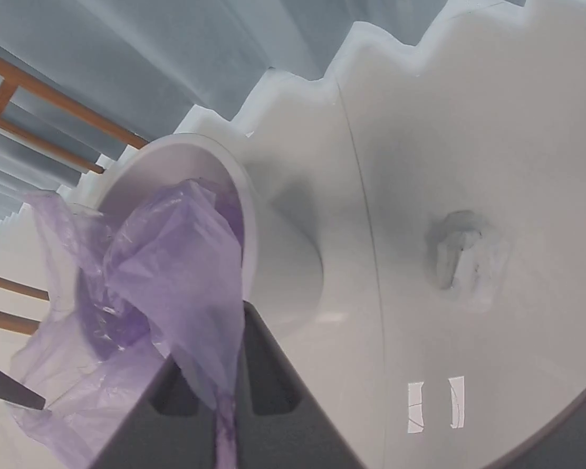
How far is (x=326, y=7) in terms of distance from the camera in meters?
0.335

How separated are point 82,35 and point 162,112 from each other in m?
0.229

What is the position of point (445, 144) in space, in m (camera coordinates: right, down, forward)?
(0.213, -0.109, 0.345)

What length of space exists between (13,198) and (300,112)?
53.84 inches

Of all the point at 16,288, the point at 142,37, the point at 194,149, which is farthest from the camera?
the point at 16,288

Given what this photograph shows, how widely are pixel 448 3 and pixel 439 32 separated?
2.82 inches

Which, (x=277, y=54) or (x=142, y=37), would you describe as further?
(x=277, y=54)

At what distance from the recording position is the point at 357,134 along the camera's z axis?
0.400 meters

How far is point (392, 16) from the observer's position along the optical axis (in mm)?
338

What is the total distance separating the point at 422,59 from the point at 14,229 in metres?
1.784

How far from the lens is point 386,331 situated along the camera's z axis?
1.091 feet

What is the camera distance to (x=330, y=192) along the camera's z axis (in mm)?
407

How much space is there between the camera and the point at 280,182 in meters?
0.439

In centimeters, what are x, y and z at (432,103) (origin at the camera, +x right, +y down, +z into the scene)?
(21.1, -17.5, 35.6)

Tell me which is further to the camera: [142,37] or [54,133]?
[54,133]

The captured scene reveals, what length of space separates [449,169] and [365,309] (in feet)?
0.677

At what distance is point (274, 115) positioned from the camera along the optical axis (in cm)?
46.9

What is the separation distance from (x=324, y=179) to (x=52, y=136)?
72.1 cm

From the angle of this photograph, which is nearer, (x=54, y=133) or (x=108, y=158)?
(x=54, y=133)

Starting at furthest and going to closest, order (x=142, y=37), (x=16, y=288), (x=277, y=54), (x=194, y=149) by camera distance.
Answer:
(x=16, y=288) > (x=277, y=54) > (x=142, y=37) > (x=194, y=149)

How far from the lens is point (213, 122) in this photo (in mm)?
535

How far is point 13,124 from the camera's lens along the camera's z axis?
42.9 centimetres

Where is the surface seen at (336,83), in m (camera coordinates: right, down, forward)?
(0.085, -0.251, 0.425)
